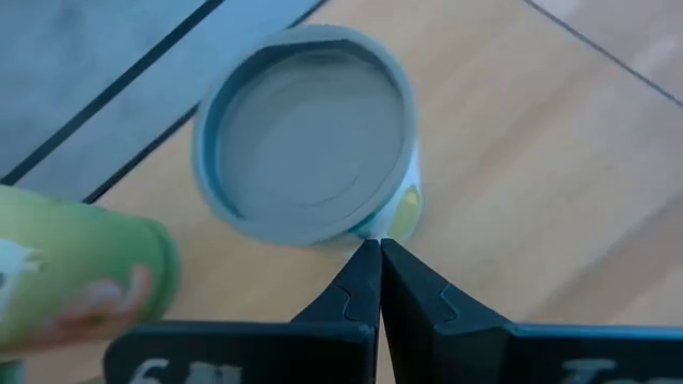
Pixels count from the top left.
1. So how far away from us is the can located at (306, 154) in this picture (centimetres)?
11.1 centimetres
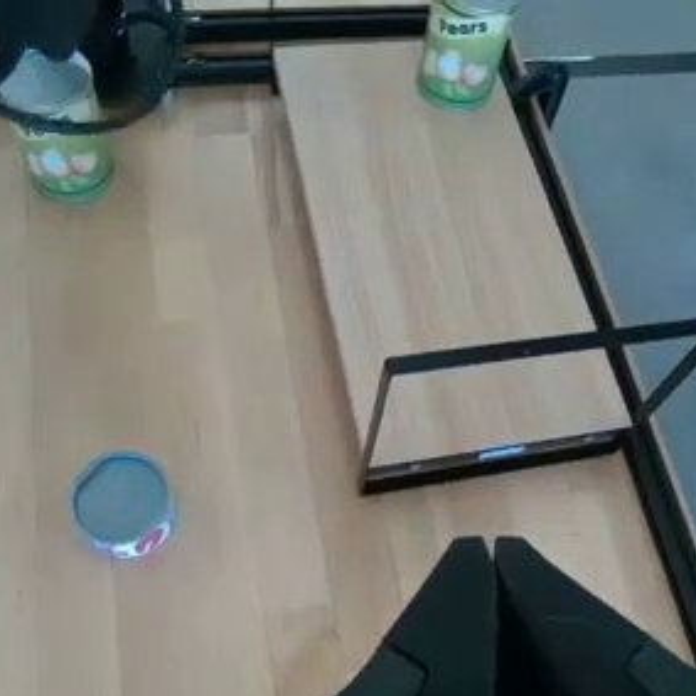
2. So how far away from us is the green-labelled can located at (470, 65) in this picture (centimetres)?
64.7 centimetres
